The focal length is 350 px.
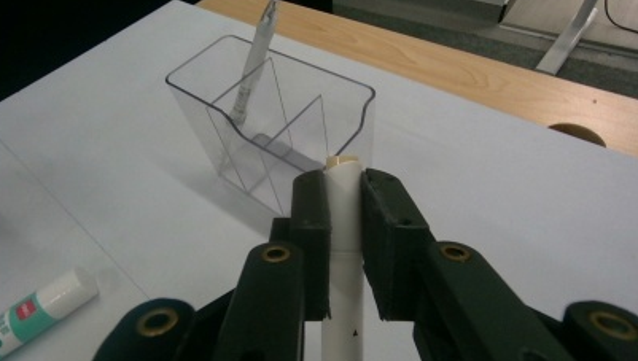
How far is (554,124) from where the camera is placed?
1.057ft

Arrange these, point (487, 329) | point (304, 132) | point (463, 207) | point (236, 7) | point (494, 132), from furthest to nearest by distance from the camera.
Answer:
point (236, 7) → point (494, 132) → point (463, 207) → point (304, 132) → point (487, 329)

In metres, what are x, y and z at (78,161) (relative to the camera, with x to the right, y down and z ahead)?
(-0.233, -0.019, 0.329)

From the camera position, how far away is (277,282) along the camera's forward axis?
2.42 inches

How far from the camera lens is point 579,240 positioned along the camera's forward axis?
0.234m

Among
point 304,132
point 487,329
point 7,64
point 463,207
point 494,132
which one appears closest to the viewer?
point 487,329

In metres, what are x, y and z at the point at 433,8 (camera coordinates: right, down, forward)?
(0.523, -0.785, 1.577)

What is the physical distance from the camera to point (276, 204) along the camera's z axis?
25.9 cm

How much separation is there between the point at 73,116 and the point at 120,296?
0.778 ft

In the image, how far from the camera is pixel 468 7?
1492mm

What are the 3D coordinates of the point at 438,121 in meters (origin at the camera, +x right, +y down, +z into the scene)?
(0.107, -0.053, 0.311)

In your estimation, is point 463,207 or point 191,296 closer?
point 191,296

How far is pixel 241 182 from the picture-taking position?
27.4 centimetres

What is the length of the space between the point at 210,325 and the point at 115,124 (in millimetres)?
363

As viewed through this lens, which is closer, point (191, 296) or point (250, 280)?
point (250, 280)

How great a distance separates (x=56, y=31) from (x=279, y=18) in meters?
0.641

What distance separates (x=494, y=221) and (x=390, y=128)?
11.7cm

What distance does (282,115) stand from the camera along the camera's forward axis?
0.849 feet

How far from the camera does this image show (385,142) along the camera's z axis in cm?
30.3

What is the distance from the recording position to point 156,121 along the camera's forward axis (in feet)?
1.157

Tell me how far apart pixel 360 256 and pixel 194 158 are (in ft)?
0.849

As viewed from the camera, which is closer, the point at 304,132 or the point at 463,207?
the point at 304,132

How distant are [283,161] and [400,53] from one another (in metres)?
0.285
